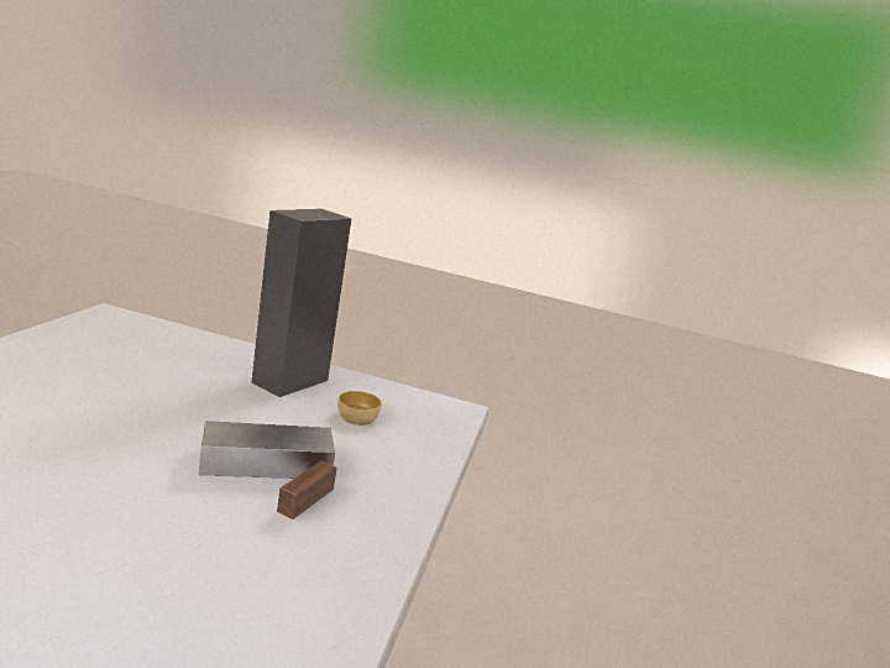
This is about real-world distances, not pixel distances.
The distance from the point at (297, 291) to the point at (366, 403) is 185 millimetres.
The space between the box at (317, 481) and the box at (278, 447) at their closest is 8 millimetres.
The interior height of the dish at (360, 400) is 20 millimetres.
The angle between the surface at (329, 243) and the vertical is 0 deg.
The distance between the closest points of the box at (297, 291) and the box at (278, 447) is 147 millimetres.
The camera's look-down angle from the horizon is 18 deg.
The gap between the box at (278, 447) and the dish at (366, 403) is 83 millimetres.
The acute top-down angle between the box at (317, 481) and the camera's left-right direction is 65 deg.
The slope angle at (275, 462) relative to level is 90 deg.
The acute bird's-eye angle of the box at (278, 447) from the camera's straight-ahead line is 72 deg.
